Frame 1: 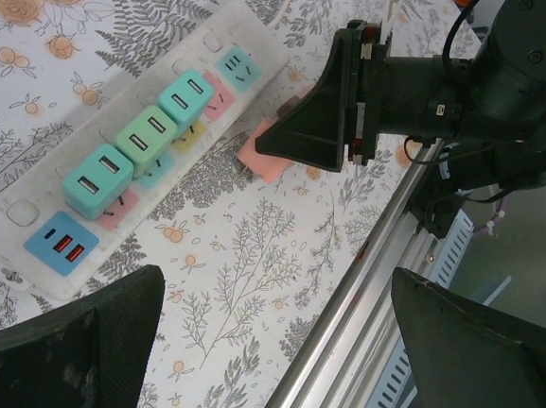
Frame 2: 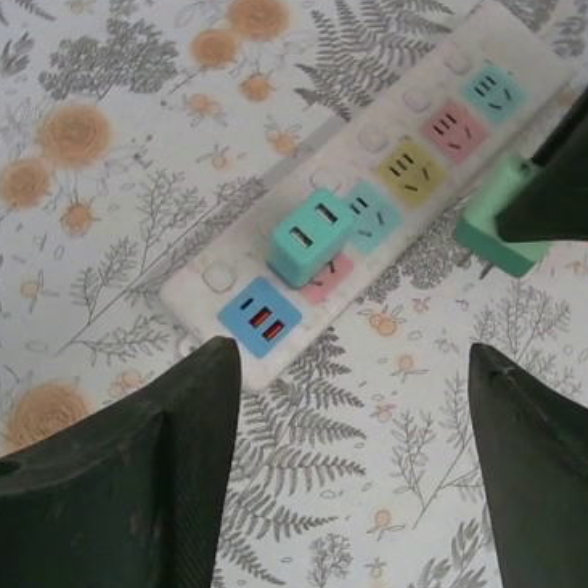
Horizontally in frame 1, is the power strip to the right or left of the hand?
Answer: Left.
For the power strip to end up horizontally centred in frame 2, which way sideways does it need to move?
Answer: Left.
